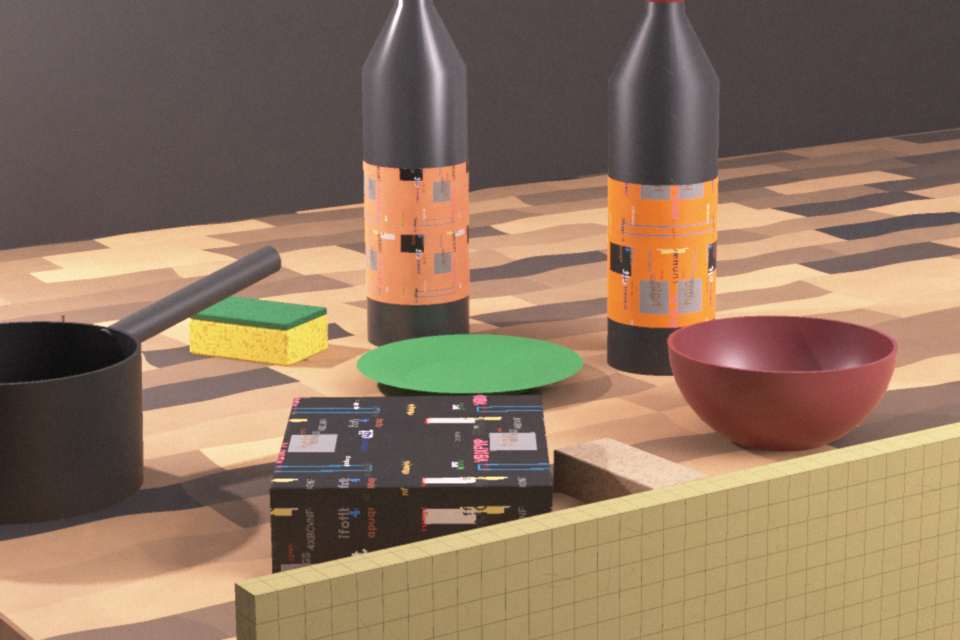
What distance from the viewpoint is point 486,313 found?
79.13 inches

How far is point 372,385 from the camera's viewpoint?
177.9 centimetres

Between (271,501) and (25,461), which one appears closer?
(271,501)

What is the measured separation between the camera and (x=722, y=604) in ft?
3.726

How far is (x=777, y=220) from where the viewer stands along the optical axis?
2407 mm

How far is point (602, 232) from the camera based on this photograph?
7.719 ft

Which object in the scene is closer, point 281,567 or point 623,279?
point 281,567

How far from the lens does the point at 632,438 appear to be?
1.634 m

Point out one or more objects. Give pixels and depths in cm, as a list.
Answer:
- bowl (778, 396): 154.6 cm
- sponge (259, 331): 184.0 cm

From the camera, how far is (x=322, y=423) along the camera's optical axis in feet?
4.835

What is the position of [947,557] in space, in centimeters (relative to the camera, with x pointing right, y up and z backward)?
(25.4, -12.9, -121.9)

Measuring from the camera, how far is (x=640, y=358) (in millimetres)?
1801

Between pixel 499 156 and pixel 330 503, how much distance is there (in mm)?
1301

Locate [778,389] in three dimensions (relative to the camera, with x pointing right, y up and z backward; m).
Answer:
(0.205, -0.048, -1.543)

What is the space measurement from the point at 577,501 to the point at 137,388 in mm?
305

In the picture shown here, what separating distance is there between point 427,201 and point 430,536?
55.1cm

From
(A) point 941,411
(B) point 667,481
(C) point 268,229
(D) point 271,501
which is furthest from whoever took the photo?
(C) point 268,229

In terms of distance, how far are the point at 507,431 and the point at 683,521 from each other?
13.91 inches
